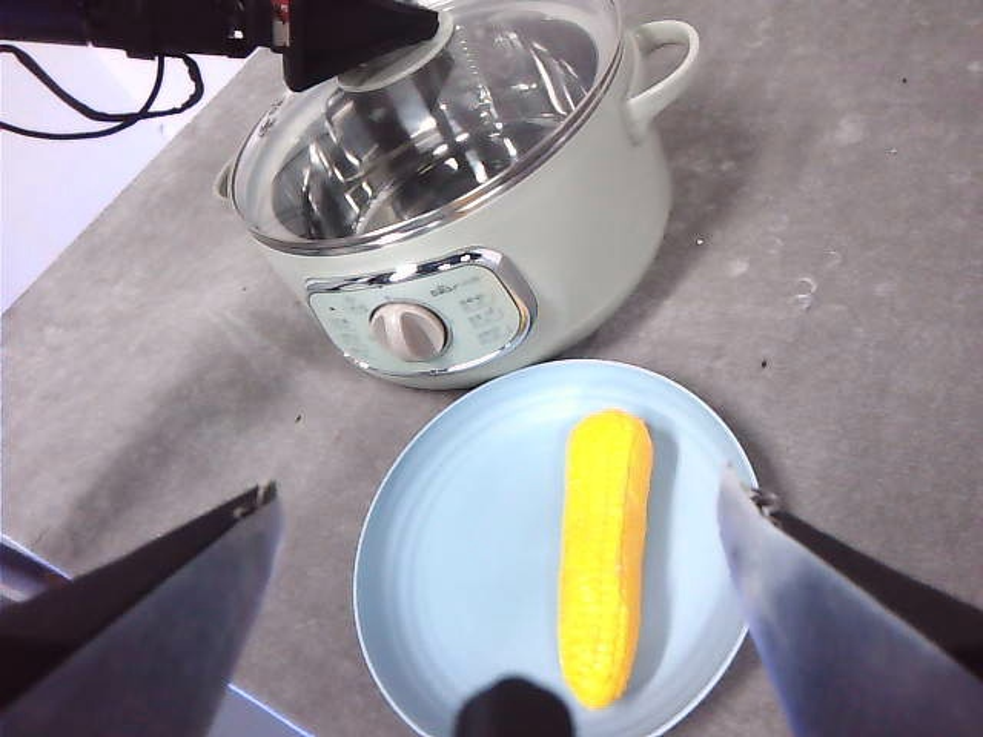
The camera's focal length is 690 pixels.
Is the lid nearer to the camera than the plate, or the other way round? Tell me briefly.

The plate is nearer.

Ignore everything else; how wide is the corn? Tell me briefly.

It measures about 3.5 cm.

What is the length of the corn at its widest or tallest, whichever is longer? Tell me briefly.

13.1 cm, roughly.

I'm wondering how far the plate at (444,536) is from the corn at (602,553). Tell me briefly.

10.4 cm

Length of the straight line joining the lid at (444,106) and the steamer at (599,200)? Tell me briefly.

Somewhere around 19.4 cm.

